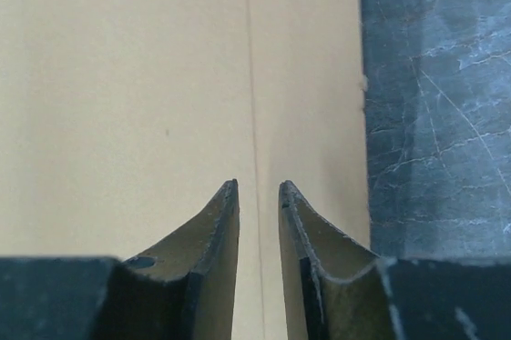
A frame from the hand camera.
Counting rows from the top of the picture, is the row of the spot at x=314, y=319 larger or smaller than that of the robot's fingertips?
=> Larger.
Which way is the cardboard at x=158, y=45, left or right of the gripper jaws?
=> Left.
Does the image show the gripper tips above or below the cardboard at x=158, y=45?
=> Below.
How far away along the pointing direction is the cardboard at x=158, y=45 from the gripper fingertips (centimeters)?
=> 13.4 centimeters.
